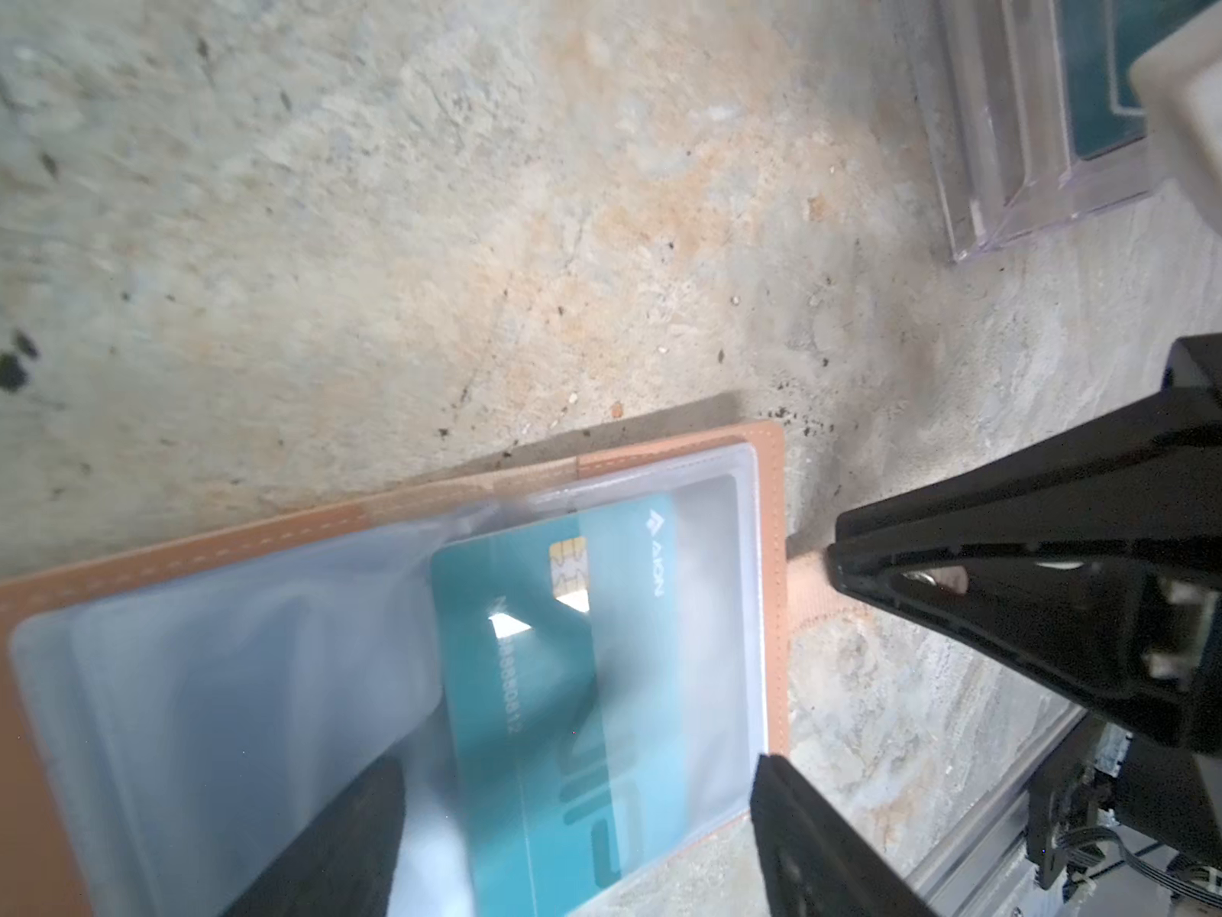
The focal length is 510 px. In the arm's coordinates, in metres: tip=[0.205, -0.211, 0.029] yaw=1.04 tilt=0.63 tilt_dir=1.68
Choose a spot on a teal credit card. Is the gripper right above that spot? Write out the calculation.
Teal credit card: at (567, 674)
Going straight down, the gripper lands at: (517, 719)
Gap right in the picture ≈ 0.013 m
Gap up in the picture ≈ 0.006 m
Picture right, in the arm's axes = (cos(yaw), sin(yaw)) = (cos(1.04), sin(1.04)) = (0.506, 0.862)
Picture up, in the arm's axes = (-sin(yaw), cos(yaw)) = (-0.862, 0.506)
Move = gap right · picture right + gap up · picture up = 0.013 · (0.506, 0.862) + 0.006 · (-0.862, 0.506) = (0.001, 0.014) m
New position = tip + move = (0.205, -0.211) + (0.001, 0.014) = (0.206, -0.197) m
Length of the move = √(0.001² + 0.014²) = 0.014 m
Lined up (within 0.02 m)? 0.014 < 0.02, so yes
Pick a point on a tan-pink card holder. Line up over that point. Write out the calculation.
Tan-pink card holder: at (108, 571)
Going straight down, the gripper lands at: (517, 719)
Gap right in the picture ≈ -0.066 m
Gap up in the picture ≈ 0.040 m
Picture right, in the arm's axes = (cos(yaw), sin(yaw)) = (cos(1.04), sin(1.04)) = (0.506, 0.862)
Picture up, in the arm's axes = (-sin(yaw), cos(yaw)) = (-0.862, 0.506)
Move = gap right · picture right + gap up · picture up = -0.066 · (0.506, 0.862) + 0.040 · (-0.862, 0.506) = (-0.068, -0.037) m
New position = tip + move = (0.205, -0.211) + (-0.068, -0.037) = (0.137, -0.248) m
Length of the move = √((-0.068)² + (-0.037)²) = 0.077 m
Lined up already (within 0.02 m)? 0.077 ≥ 0.02, so no
